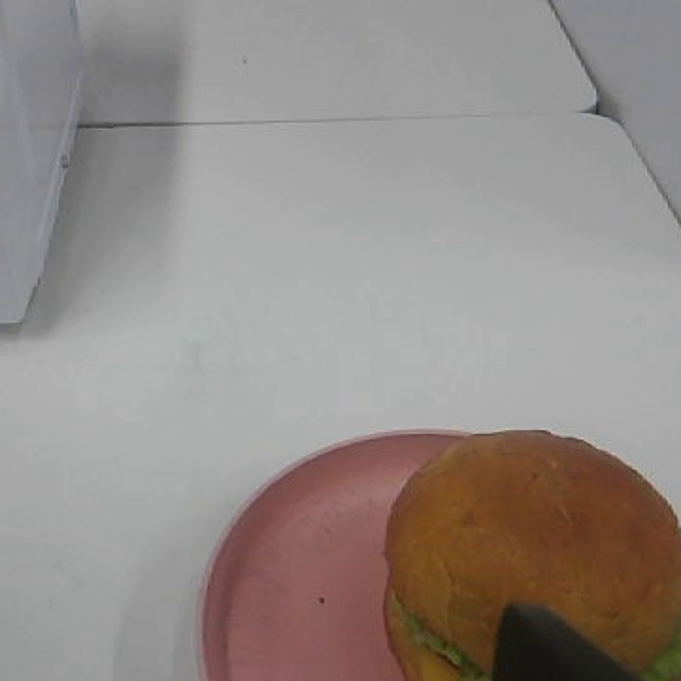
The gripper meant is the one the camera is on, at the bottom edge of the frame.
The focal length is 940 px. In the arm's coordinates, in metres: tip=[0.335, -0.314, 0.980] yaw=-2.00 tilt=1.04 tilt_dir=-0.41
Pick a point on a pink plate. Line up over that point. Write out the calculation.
Pink plate: at (289, 623)
Where the gripper would land: below the picture
Error right in the picture ≈ 0.015 m
Error up in the picture ≈ 0.126 m
Picture right, in the arm's axes = (cos(yaw), sin(yaw)) = (cos(-2.00), sin(-2.00)) = (-0.416, -0.909)
Picture up, in the arm's axes = (-sin(yaw), cos(yaw)) = (0.909, -0.416)
Move = error right * picture right + error up * picture up = 0.015 * (-0.416, -0.909) + 0.126 * (0.909, -0.416) = (0.108, -0.066) m
Goal = tip + move = (0.335, -0.314) + (0.108, -0.066) = (0.443, -0.380) m
Length of the move = sqrt(0.108^2 + (-0.066)^2) = 0.127 m
Lined up to begin with (within 0.02 m)? 0.127 >= 0.02, so no
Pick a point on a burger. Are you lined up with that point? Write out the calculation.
Burger: at (532, 546)
Where the gripper would land: below the picture
Error right in the picture ≈ 0.078 m
Error up in the picture ≈ 0.085 m
Picture right, in the arm's axes = (cos(yaw), sin(yaw)) = (cos(-2.00), sin(-2.00)) = (-0.416, -0.909)
Picture up, in the arm's axes = (-sin(yaw), cos(yaw)) = (0.909, -0.416)
Move = error right * picture right + error up * picture up = 0.078 * (-0.416, -0.909) + 0.085 * (0.909, -0.416) = (0.045, -0.106) m
Goal = tip + move = (0.335, -0.314) + (0.045, -0.106) = (0.380, -0.420) m
Length of the move = sqrt(0.045^2 + (-0.106)^2) = 0.115 m
Lined up (within 0.02 m)? 0.115 >= 0.02, so no
